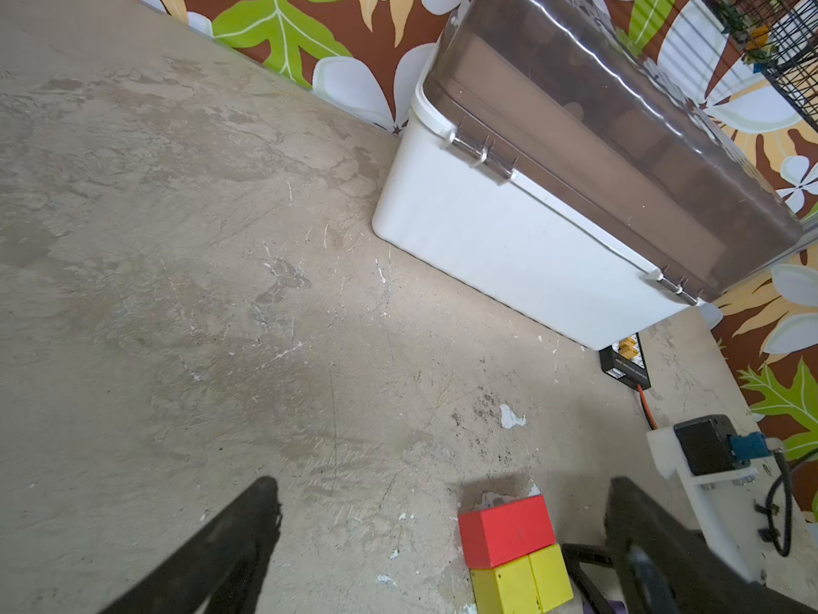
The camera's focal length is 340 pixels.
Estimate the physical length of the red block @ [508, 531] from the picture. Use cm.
Somewhere around 6.6 centimeters.
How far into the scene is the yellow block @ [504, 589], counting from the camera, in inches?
Estimated at 8.3 inches.
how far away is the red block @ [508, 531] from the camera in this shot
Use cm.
23.0 centimeters, roughly.
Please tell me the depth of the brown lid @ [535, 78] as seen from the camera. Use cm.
I'd estimate 22.4 centimeters.
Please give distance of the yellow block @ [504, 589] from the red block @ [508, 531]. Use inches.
Around 1.1 inches.
